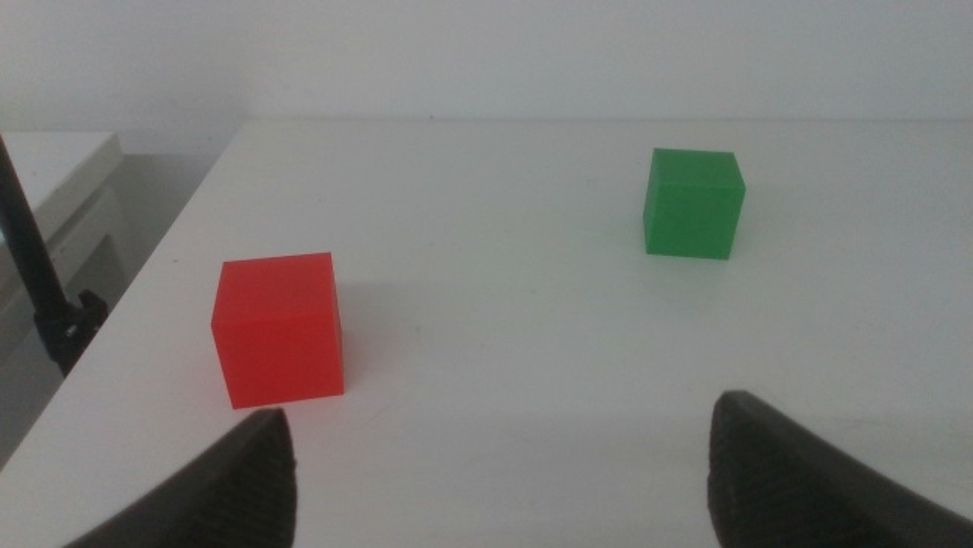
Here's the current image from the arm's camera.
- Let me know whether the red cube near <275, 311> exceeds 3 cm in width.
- yes
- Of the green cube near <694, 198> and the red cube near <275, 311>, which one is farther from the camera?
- The green cube is more distant.
